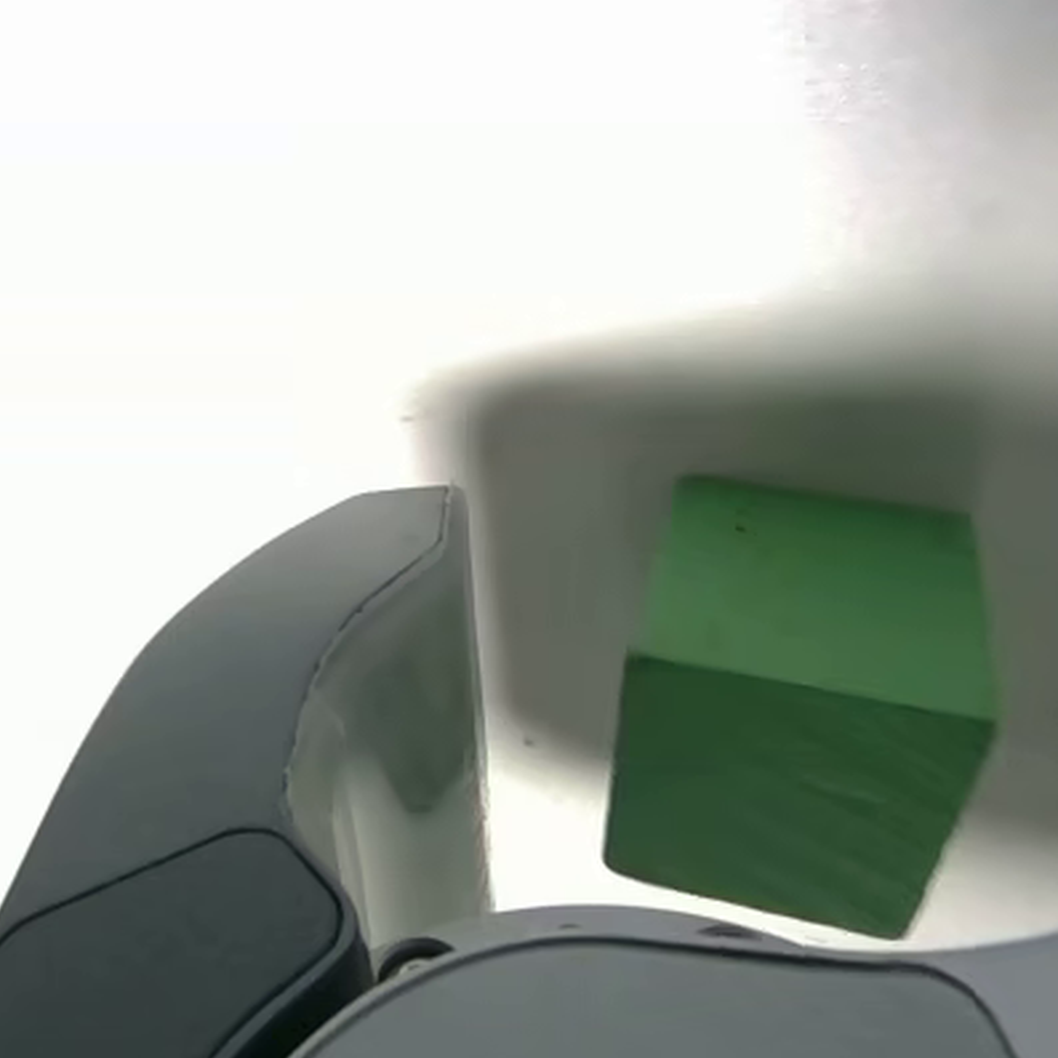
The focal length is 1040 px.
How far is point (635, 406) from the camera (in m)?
0.140
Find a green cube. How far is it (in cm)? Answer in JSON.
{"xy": [811, 691], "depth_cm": 11.0}
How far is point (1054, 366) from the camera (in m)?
0.120
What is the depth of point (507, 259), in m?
0.133
